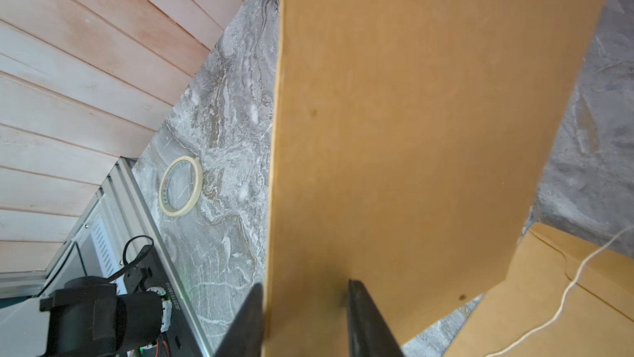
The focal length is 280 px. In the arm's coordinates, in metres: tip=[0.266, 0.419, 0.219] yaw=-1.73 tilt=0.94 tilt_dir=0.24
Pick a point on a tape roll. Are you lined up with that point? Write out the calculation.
Tape roll: pixel (190, 160)
Spot straight below the gripper: (311, 299)
Gap right in the image ≈ -0.325 m
Gap up in the image ≈ 0.151 m
Image right, in the arm's axes = (cos(yaw), sin(yaw)) = (cos(-1.73), sin(-1.73)) = (-0.159, -0.987)
Image up, in the arm's axes = (-sin(yaw), cos(yaw)) = (0.987, -0.159)
Move = gap right × image right + gap up × image up = -0.325 × (-0.159, -0.987) + 0.151 × (0.987, -0.159) = (0.201, 0.297) m
New position = tip + move = (0.266, 0.419) + (0.201, 0.297) = (0.467, 0.716) m
Distance to move = √(0.201² + 0.297²) = 0.359 m
Lined up (within 0.02 m)? 0.359 ≥ 0.02, so no
